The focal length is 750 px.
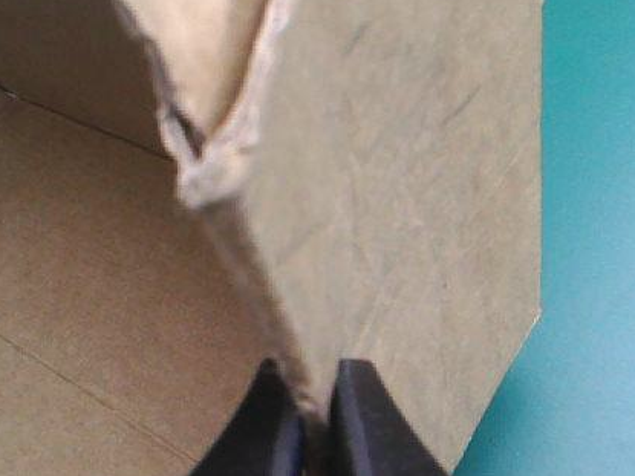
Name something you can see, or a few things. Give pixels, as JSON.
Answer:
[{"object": "box", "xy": [410, 143]}]

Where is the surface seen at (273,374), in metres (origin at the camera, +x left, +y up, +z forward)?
(0.006, -0.020, 0.110)

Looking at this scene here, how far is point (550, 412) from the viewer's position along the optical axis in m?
0.279

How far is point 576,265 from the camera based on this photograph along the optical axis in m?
0.302

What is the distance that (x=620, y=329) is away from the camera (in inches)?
11.26

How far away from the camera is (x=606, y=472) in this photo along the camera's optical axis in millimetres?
265

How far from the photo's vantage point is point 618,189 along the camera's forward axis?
1.024ft

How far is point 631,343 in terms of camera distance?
0.927ft

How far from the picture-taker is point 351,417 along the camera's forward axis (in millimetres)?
98

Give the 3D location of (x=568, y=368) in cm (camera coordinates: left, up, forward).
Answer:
(-9.3, -4.8, 28.5)

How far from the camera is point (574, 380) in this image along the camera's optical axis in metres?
0.282
